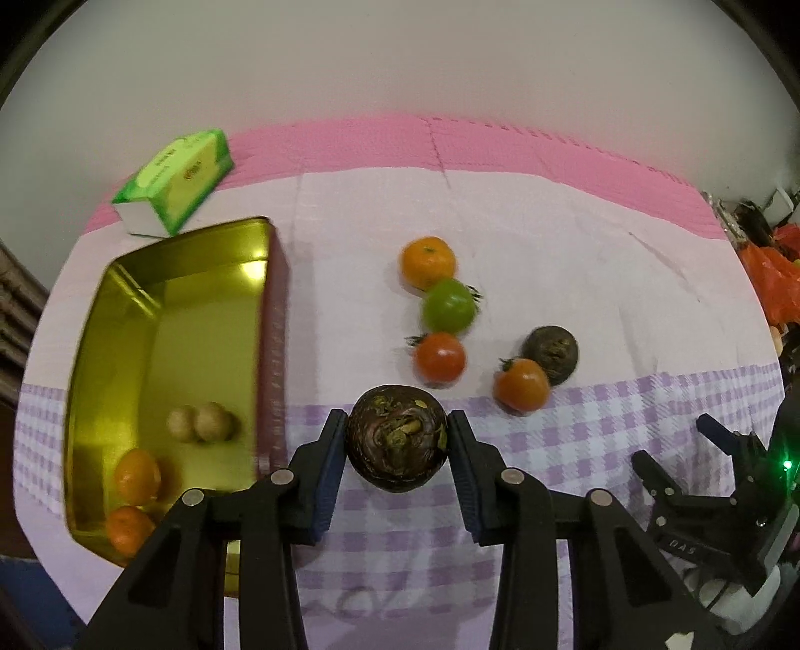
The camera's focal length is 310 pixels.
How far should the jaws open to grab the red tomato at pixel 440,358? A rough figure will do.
3 centimetres
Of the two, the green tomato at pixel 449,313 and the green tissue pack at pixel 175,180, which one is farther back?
The green tissue pack
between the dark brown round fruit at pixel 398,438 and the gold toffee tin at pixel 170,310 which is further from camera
The gold toffee tin
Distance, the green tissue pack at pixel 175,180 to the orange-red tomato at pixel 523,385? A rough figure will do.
36 centimetres
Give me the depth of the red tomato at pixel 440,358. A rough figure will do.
18 centimetres
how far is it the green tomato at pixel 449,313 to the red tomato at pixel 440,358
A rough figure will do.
3 centimetres
